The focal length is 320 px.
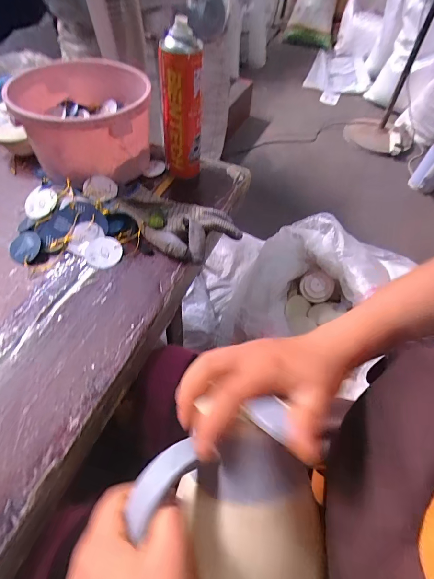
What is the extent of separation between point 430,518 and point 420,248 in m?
1.69

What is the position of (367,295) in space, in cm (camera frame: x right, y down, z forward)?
(29.4, 1.3, 63.3)

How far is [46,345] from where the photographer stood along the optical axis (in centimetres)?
39.4

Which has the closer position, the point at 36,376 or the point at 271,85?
the point at 36,376

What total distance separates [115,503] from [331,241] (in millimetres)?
618

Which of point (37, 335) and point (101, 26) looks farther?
point (101, 26)

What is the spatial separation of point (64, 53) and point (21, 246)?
1.12m

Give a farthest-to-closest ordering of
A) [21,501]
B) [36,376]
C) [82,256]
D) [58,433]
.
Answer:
[82,256] → [36,376] → [58,433] → [21,501]

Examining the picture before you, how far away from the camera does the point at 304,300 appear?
80.4cm

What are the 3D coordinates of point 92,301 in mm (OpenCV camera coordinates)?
(-167, 16, 433)

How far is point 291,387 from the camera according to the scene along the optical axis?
237mm

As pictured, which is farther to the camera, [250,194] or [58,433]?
[250,194]

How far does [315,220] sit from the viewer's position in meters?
0.77

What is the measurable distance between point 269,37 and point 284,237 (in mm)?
1557

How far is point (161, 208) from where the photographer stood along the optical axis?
1.758 ft

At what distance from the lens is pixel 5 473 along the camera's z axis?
309 millimetres

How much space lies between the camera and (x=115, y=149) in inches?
20.04

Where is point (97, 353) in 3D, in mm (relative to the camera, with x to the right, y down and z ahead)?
(-144, 77, 389)

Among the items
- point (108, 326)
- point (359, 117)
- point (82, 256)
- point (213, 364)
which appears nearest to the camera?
point (213, 364)

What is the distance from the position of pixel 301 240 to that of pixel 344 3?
1.26m

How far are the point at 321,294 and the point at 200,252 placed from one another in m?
0.42

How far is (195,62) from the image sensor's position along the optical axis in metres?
0.47

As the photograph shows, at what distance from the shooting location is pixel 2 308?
0.42m
